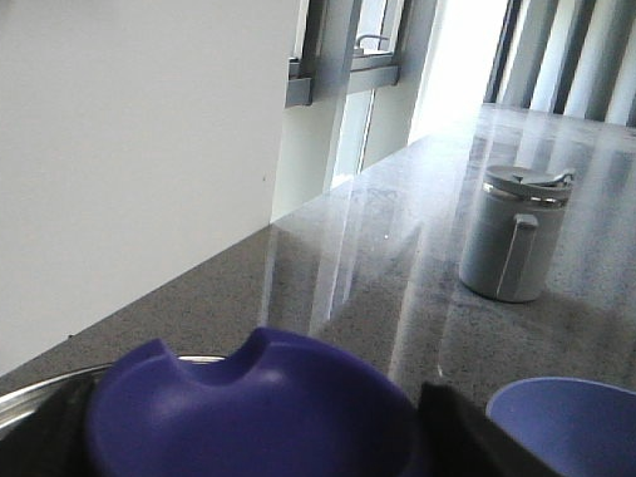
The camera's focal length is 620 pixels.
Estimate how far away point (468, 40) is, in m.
2.198
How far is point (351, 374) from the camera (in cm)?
11.4
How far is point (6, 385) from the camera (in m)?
0.415
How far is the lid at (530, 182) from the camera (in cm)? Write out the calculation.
Real size: about 8.7 cm
Edges: (484, 179), (572, 185)
Size in pixels = sqrt((572 - 484)^2 + (185 - 179)^2) = 88 px
Depth = focal length * real size / size in pixels = 620 * 8.7 / 88 = 61.3 cm
